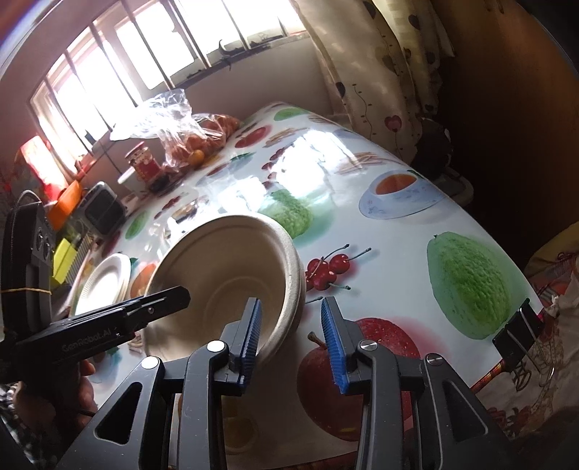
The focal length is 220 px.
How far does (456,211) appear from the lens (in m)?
0.162

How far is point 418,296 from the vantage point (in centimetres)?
13.5

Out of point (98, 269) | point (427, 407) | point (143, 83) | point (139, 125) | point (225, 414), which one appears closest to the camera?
point (427, 407)

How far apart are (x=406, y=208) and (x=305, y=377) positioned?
6.53 inches

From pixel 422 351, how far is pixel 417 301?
36mm

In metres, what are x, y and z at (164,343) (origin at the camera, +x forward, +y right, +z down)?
(0.134, -0.092, 0.072)

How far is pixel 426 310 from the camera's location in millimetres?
126

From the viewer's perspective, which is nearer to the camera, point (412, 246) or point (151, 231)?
point (412, 246)

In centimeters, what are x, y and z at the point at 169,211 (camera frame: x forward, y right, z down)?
(38.1, -23.0, -6.6)

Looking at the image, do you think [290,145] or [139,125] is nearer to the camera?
[290,145]

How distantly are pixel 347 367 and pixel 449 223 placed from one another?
161 millimetres

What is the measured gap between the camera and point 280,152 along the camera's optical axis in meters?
0.351

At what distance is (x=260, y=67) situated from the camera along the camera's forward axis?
548mm

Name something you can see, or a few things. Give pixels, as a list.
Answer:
- binder clip (518,333)

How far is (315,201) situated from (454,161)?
801 mm

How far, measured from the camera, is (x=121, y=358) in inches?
7.78

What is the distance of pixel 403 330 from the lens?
0.414ft

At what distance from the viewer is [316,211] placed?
23.0 cm
